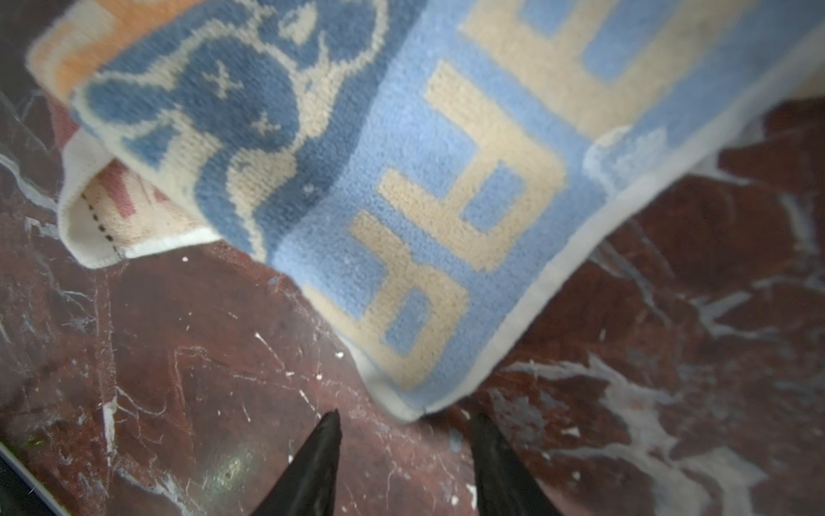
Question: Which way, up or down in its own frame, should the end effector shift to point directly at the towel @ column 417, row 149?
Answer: up

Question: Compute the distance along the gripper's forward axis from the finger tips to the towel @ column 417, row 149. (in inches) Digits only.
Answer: 0.8

